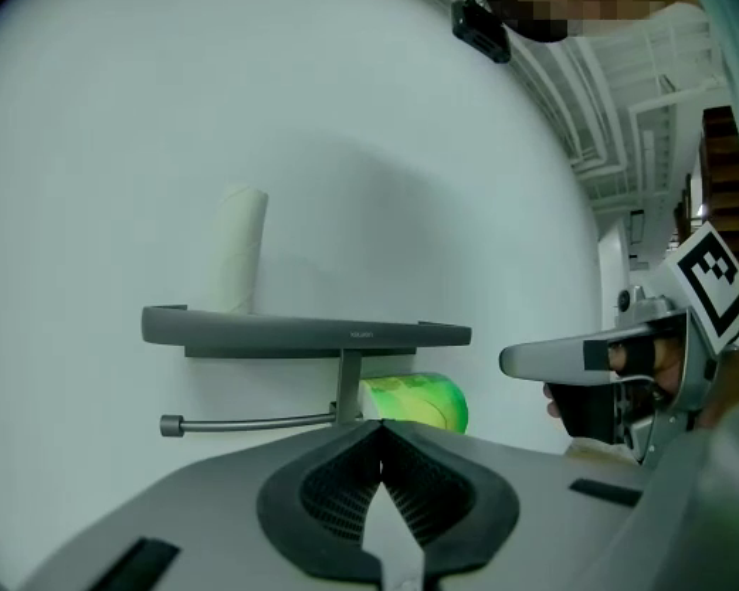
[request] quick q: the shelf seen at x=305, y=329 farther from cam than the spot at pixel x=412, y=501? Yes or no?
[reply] yes
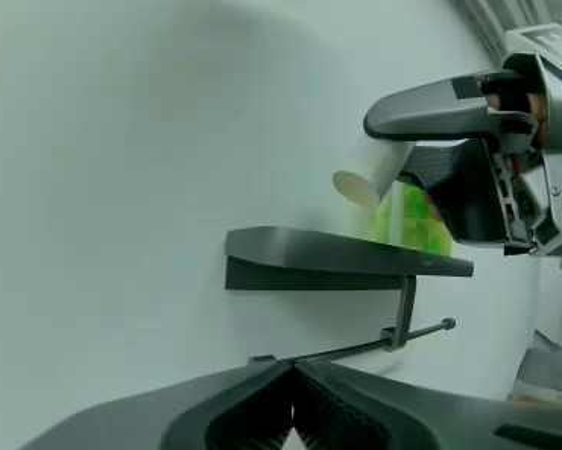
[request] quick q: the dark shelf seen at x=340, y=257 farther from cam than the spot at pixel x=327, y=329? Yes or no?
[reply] no
